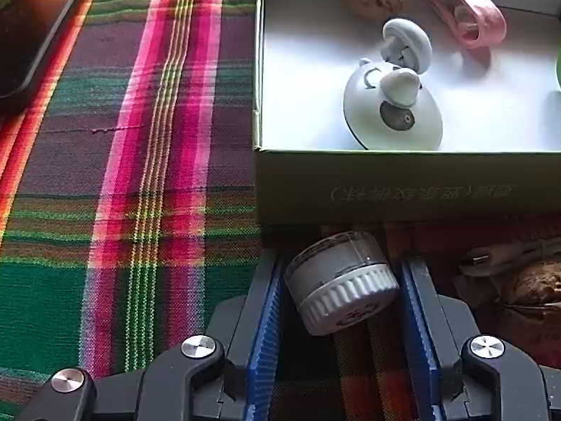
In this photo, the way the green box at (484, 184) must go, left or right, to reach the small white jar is left.
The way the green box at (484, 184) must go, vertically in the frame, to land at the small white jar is down.
